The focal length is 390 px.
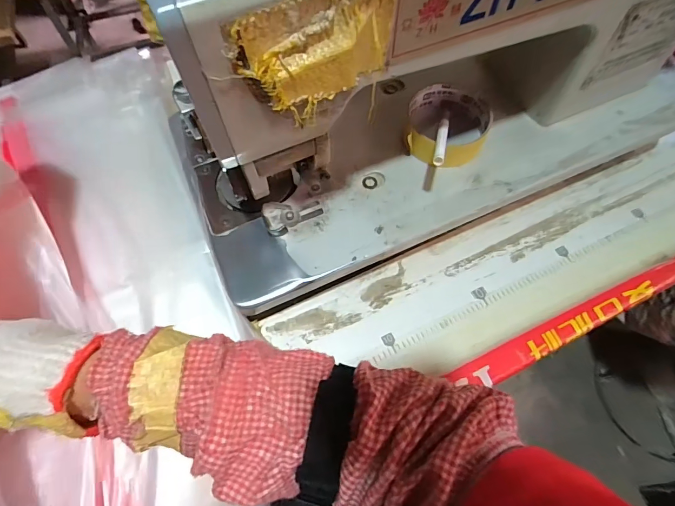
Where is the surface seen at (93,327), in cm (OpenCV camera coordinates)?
(-20.4, 6.3, 32.3)

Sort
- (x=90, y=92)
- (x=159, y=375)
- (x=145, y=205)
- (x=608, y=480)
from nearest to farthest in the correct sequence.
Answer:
(x=159, y=375), (x=145, y=205), (x=90, y=92), (x=608, y=480)

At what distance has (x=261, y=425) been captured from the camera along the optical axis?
21.4cm

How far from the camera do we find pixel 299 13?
19.2cm

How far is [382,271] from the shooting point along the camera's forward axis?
384 millimetres

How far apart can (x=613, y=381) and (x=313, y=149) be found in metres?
1.146

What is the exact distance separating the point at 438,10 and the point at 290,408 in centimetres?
24.5

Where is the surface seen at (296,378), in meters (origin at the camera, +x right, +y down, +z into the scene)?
(-0.024, 0.073, 0.225)

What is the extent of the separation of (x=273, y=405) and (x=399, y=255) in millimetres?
221

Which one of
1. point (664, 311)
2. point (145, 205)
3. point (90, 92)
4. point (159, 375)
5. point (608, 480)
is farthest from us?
point (608, 480)

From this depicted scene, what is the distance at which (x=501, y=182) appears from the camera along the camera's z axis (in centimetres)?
36.1

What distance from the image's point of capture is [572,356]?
1.083 metres

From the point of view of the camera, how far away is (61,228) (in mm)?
361

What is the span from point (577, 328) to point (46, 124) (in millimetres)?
569

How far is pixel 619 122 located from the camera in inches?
15.64

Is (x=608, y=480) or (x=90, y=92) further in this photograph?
(x=608, y=480)

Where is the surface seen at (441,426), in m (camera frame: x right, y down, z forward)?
(0.054, 0.091, 0.201)

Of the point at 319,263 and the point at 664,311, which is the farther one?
the point at 664,311

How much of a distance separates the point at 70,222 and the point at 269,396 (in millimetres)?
283

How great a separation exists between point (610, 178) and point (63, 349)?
1.723ft

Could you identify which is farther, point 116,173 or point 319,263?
point 116,173

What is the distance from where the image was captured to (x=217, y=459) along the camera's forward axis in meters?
0.202

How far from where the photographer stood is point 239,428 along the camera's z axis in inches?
8.28
